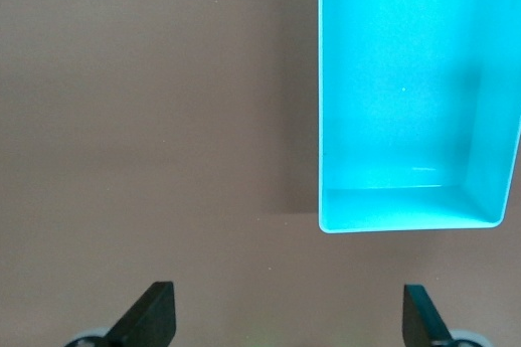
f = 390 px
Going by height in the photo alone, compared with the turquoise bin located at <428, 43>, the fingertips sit lower.
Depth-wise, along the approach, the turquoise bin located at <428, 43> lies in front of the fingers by 0.373m.
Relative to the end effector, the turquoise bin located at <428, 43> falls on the right.
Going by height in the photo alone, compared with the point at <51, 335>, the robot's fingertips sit higher.
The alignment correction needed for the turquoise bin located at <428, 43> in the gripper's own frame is 0.162m right and 0.161m up.
